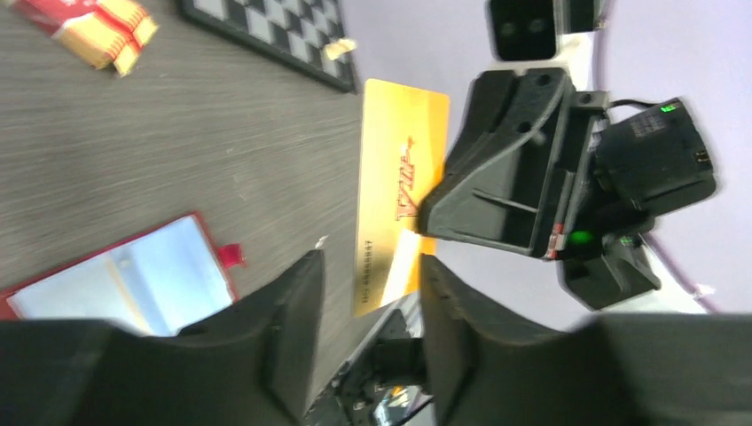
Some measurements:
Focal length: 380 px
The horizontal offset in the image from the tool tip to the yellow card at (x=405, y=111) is 15 millimetres right.
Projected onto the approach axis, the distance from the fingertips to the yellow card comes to 40 millimetres.
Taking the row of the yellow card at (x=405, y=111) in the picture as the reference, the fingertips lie below it.
